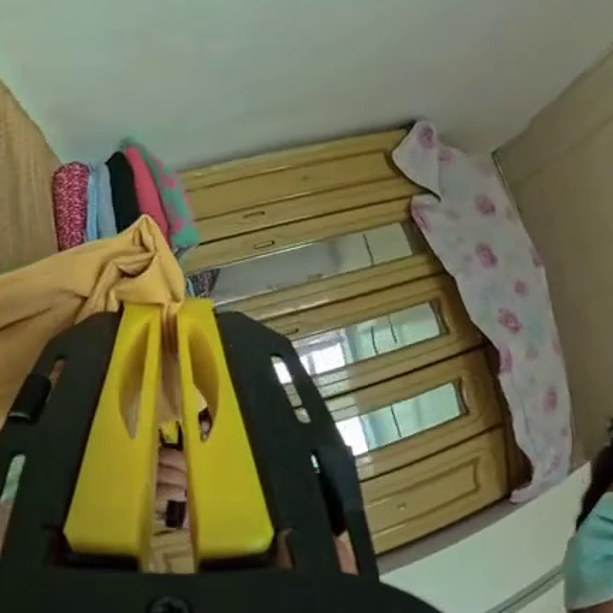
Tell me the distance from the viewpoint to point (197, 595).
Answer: 5 centimeters
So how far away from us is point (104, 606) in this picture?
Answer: 4 centimeters
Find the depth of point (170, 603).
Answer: 4 centimeters
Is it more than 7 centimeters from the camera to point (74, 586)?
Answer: No
